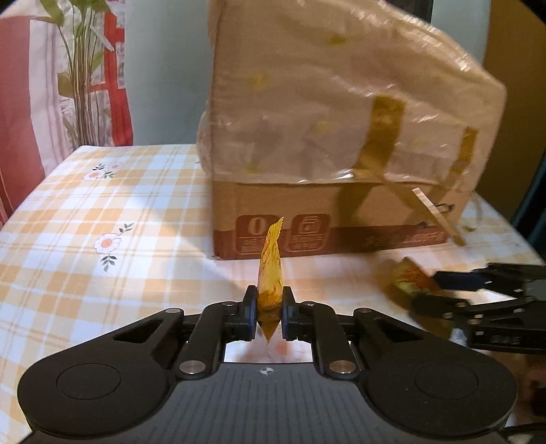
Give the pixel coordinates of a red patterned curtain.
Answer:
[20,102]

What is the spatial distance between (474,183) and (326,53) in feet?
0.714

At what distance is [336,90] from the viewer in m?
0.137

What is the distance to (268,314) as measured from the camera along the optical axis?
117 mm

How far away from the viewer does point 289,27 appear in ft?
0.354

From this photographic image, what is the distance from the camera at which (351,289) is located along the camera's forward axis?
0.697 feet

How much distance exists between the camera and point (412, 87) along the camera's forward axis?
5.38 inches

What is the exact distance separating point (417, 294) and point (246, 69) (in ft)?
0.688

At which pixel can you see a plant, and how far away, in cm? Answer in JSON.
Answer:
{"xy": [82, 79], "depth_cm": 38.0}

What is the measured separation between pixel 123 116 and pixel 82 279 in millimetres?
615

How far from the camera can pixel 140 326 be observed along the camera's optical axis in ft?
0.266

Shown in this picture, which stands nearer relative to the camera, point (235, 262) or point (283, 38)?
point (283, 38)

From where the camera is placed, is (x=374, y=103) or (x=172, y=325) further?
(x=374, y=103)

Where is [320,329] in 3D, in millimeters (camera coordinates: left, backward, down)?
(-18, -79, 32)

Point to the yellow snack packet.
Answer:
(271, 273)

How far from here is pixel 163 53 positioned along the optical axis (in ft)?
2.739

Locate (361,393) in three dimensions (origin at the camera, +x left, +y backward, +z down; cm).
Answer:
(-2.3, -5.0, 3.9)

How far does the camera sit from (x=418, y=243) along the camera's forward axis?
0.838 feet

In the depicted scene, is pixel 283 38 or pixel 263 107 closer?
pixel 283 38

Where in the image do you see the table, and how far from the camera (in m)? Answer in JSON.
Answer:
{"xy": [102, 212], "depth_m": 0.256}

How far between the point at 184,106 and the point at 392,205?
1.170 meters
